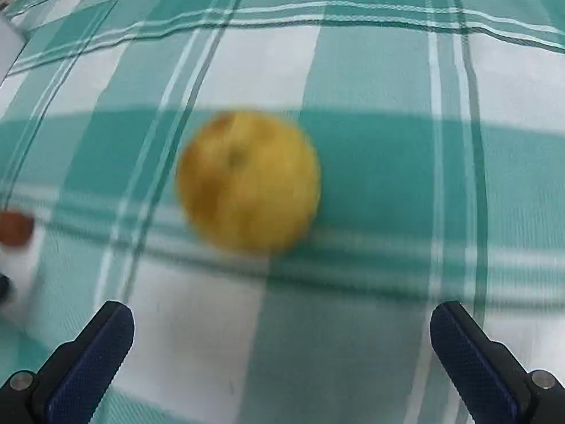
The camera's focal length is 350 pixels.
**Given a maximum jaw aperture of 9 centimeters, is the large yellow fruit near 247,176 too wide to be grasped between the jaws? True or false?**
False

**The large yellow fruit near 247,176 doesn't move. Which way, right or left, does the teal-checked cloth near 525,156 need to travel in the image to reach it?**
Left

